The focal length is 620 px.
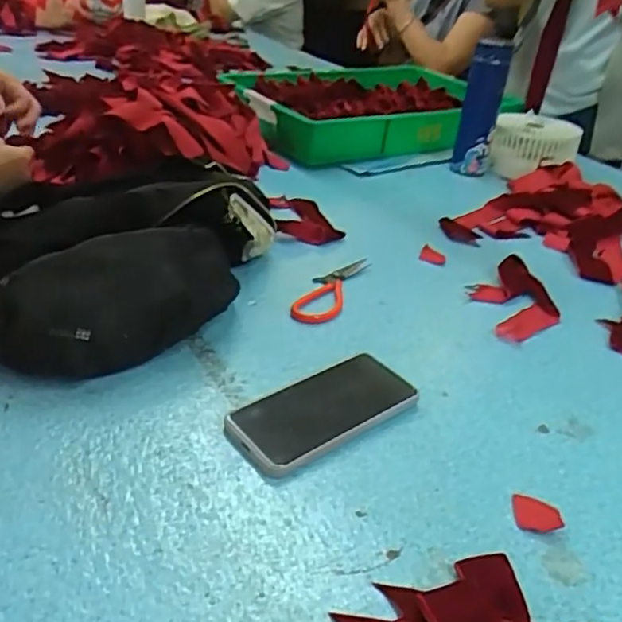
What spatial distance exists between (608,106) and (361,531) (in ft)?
3.50

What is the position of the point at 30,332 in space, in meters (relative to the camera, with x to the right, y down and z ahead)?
(-0.235, 0.018, 0.523)

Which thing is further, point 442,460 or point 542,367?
point 542,367

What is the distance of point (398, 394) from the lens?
0.55m

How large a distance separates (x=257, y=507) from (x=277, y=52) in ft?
6.10

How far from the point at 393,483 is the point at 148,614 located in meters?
0.20

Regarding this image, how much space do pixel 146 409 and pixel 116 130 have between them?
1.404 feet

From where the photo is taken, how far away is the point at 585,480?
1.631ft

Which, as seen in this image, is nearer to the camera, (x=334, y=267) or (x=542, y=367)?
(x=542, y=367)

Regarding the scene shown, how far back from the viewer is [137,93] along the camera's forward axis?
861 mm

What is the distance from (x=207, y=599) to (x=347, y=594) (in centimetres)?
8.8

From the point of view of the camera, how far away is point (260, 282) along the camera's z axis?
2.365 feet

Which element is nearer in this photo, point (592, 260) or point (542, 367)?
point (542, 367)

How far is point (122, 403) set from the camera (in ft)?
1.73

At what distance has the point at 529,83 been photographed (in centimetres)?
121.3

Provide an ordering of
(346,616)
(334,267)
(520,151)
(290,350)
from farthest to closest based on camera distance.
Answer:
1. (520,151)
2. (334,267)
3. (290,350)
4. (346,616)

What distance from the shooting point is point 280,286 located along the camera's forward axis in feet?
2.35

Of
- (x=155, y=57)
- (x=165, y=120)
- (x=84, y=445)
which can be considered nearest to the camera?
(x=84, y=445)

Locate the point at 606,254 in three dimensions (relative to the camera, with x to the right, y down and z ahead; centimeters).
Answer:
(39.3, -7.5, 83.0)

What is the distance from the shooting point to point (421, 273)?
0.77m

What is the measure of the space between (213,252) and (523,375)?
34.6 cm

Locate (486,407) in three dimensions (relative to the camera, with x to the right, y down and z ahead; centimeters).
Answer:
(15.9, 8.7, 56.5)

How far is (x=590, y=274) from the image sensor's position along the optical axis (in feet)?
2.60
